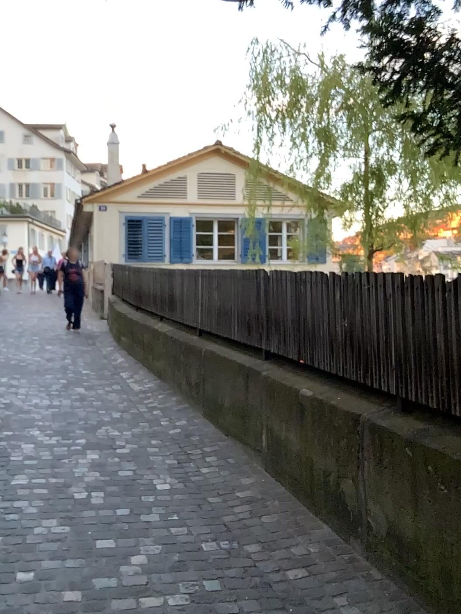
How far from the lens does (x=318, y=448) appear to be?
12.9ft

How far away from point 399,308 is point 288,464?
1.50 meters

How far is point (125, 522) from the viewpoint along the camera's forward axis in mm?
3734

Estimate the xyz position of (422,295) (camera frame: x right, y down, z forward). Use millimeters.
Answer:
(850, -53, 3098)

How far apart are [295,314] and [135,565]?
6.18ft

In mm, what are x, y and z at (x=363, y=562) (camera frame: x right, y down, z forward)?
(622, 1189, 3328)

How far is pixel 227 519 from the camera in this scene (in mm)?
3835

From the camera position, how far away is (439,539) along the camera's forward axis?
111 inches

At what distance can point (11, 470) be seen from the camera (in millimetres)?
4456

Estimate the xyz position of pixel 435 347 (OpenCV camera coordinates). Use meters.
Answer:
(0.88, 0.17, 3.00)

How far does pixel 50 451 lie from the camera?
16.1 ft

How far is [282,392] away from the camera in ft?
14.8

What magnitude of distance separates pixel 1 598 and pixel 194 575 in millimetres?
823

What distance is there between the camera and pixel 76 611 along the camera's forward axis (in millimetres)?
2837

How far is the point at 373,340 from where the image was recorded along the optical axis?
354 centimetres
